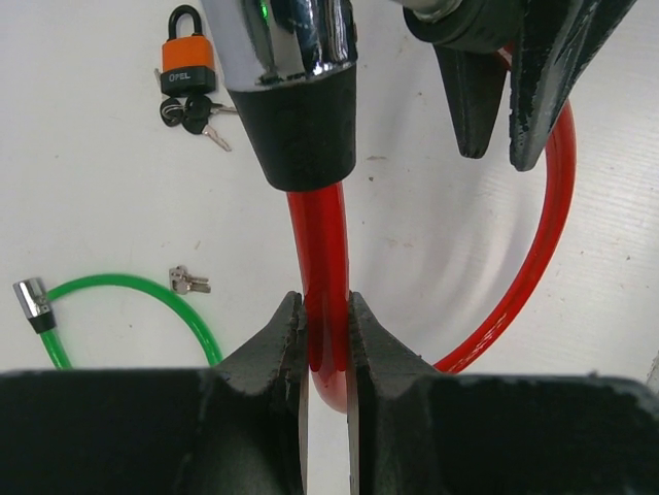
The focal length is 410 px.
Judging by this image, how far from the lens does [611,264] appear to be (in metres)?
0.283

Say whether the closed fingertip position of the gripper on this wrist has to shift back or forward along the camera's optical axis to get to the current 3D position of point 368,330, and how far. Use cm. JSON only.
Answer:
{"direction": "back", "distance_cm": 4.8}

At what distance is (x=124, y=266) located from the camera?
0.400m

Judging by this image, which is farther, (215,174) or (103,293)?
(103,293)

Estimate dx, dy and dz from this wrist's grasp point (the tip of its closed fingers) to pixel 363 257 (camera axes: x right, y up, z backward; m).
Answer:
(0.028, 0.013, -0.182)

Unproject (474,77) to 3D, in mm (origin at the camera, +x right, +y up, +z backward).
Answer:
(41, 50, -115)

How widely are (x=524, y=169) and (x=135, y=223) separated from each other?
1.192 ft

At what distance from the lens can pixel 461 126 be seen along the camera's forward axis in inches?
4.94

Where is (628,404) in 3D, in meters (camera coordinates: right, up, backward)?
(0.024, -0.012, -0.032)

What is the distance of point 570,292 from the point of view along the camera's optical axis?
29.2 centimetres

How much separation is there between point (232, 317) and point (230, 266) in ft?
0.155

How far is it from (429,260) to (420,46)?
0.161 metres

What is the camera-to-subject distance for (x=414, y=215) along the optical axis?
31.6 centimetres

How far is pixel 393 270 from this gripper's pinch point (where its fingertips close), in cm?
18.4

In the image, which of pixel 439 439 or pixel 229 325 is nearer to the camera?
pixel 439 439

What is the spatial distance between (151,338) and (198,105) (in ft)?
0.751

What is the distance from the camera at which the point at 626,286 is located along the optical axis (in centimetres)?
28.2

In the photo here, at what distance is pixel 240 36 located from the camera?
0.068 metres

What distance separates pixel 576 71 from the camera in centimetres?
11.7

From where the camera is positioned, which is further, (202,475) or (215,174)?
(215,174)

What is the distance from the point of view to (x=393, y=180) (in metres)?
0.317

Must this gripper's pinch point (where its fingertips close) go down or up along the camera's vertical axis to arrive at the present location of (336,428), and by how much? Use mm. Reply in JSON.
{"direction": "down", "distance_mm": 139}

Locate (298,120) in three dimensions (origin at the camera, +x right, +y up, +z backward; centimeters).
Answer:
(-0.6, 2.5, -7.6)

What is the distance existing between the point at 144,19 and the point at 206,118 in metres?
0.111

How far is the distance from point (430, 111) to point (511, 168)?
0.072 m

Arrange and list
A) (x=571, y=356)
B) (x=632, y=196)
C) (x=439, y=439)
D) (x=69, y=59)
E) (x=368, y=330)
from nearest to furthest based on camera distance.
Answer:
(x=439, y=439)
(x=368, y=330)
(x=632, y=196)
(x=571, y=356)
(x=69, y=59)

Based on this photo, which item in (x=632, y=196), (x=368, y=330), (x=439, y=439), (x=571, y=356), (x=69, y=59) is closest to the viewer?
(x=439, y=439)
